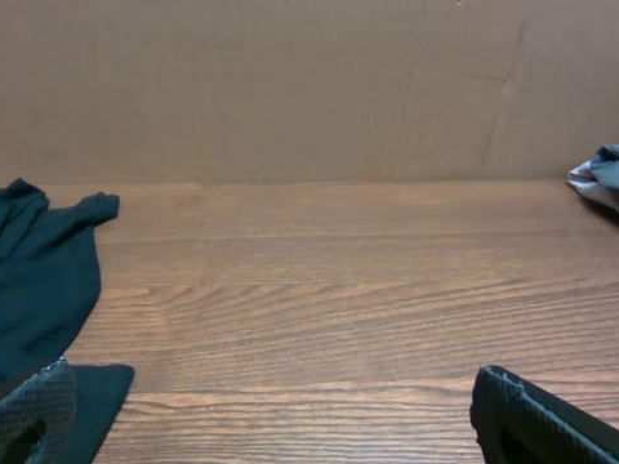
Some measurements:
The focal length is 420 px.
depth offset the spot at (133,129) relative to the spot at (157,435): 0.292 m
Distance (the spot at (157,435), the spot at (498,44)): 0.599 m
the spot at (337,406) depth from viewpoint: 0.288 m
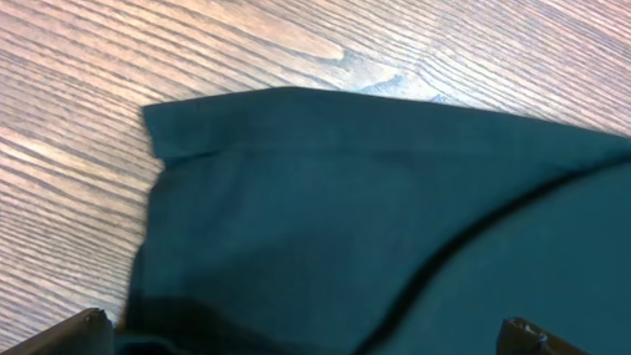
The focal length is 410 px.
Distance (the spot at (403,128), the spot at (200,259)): 0.144 m
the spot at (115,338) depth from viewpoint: 0.211 m
